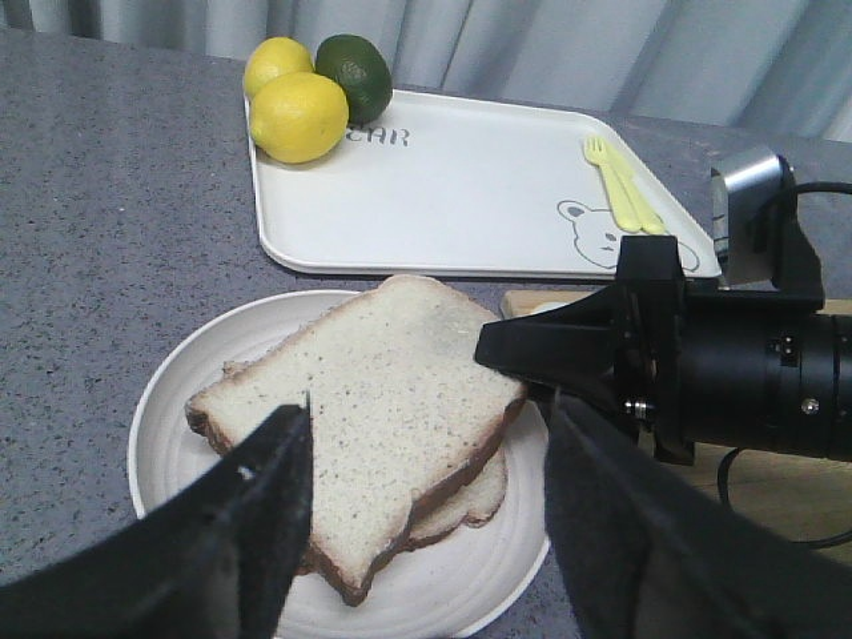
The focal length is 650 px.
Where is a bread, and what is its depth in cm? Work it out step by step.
Pixel: (413, 418)
Endpoints: (305, 328), (449, 495)
Apparent span = sqrt((449 - 305)^2 + (495 - 328)^2) = 221 px
Actual span ≈ 10.5 cm
Depth = focal length * actual span / apparent span = 650 * 10.5 / 221 = 30.9 cm
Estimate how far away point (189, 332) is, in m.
0.36
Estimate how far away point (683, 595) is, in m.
0.07
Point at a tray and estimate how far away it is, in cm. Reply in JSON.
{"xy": [454, 185], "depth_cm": 54.4}
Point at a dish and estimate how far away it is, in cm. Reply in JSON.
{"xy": [447, 589], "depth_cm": 28.5}
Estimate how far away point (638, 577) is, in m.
0.08
